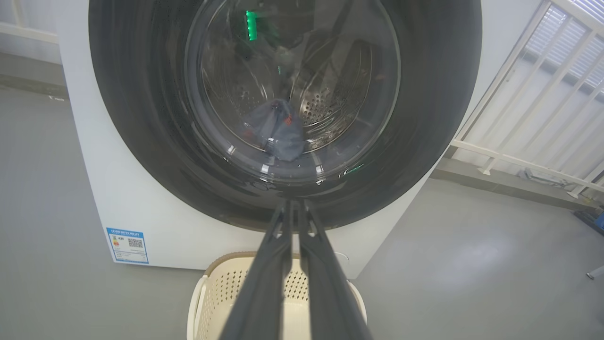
### Estimate the camera's range to point (x=392, y=19).
[A] 0.415 meters
[B] 0.263 meters
B

### quick check: point (x=78, y=236) or point (x=67, y=306) closer to cam?
[A] point (x=78, y=236)
[B] point (x=67, y=306)
B

### What's the distance to point (x=372, y=103) from the camera position?
[A] 0.704 meters
[B] 0.356 meters
B

